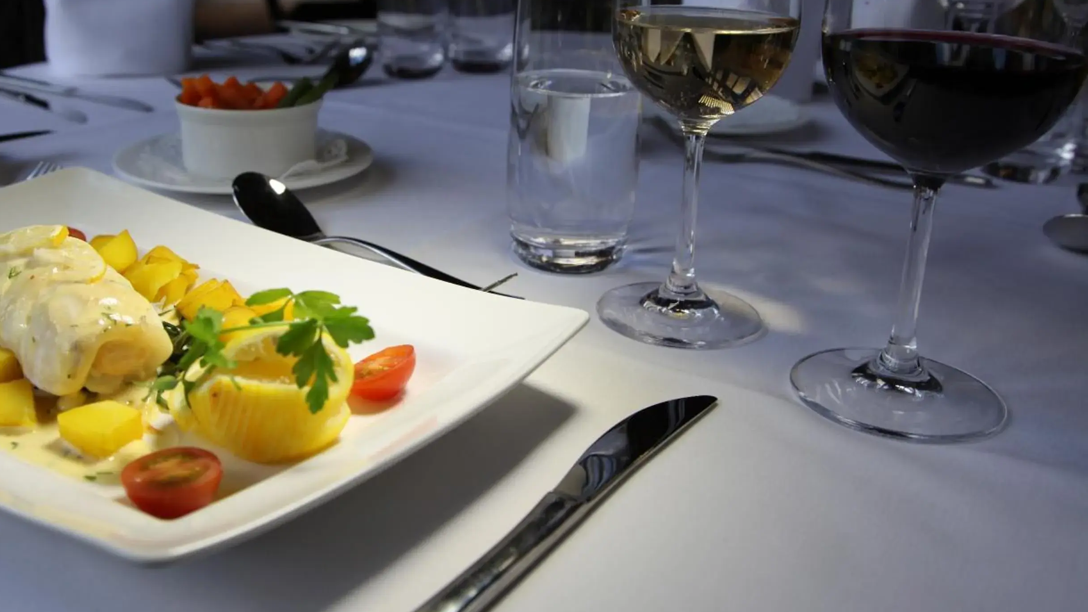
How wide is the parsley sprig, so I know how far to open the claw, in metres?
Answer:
0.042
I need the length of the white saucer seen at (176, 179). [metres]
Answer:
0.135
